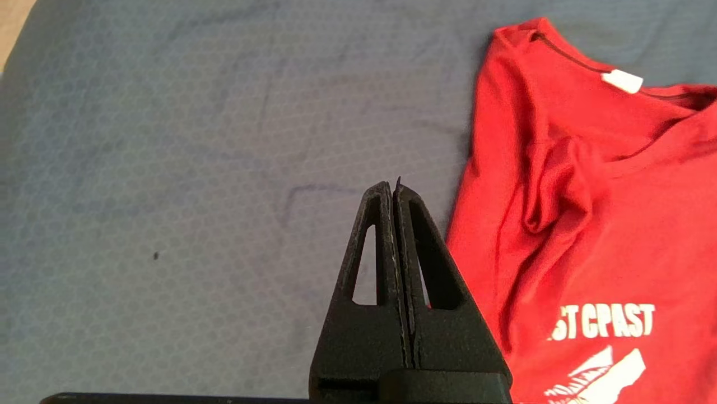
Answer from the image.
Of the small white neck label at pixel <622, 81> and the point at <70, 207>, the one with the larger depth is the small white neck label at pixel <622, 81>.
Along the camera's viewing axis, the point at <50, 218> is 199 millimetres out.
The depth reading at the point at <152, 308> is 213 millimetres.
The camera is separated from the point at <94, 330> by 204 millimetres.
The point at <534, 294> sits 262 millimetres from the camera.
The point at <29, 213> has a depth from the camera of 197 millimetres.
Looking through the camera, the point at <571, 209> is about 271 millimetres away.
